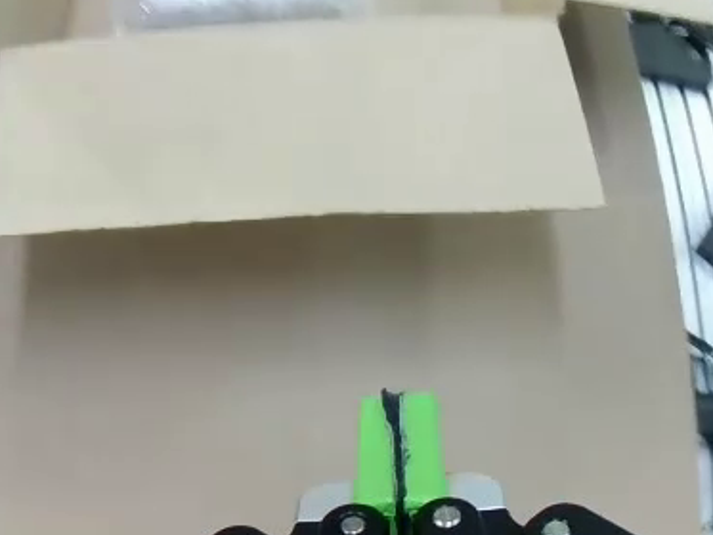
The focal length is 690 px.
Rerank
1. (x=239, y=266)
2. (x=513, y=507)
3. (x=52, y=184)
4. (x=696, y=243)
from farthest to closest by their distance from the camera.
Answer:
(x=696, y=243), (x=239, y=266), (x=513, y=507), (x=52, y=184)

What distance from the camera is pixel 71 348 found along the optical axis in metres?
0.425

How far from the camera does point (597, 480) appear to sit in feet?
1.323

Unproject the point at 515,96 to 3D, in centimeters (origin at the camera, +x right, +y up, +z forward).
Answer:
(8.5, 9.1, 35.7)

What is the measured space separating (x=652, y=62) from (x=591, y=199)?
404 mm

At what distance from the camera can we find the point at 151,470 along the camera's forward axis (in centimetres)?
40.3

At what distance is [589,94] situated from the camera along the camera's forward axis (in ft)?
1.580

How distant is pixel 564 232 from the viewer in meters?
0.451

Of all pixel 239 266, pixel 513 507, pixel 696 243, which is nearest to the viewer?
pixel 513 507

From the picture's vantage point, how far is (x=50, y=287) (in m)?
0.437

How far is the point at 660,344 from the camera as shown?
16.85 inches

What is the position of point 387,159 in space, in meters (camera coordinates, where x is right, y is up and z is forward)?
(0.015, 0.054, 0.341)

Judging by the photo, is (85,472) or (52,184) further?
(85,472)

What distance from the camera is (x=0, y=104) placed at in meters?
0.355

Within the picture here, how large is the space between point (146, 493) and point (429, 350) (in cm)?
19.8

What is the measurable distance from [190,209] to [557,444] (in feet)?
0.855

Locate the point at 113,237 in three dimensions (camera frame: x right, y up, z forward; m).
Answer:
(-0.164, 0.019, 0.447)

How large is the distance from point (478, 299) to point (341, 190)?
0.146 m

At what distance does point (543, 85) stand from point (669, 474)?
0.847 feet

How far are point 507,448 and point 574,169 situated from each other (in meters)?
0.176

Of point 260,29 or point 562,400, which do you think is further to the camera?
point 562,400

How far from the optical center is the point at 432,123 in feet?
1.146

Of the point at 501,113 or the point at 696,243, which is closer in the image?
the point at 501,113
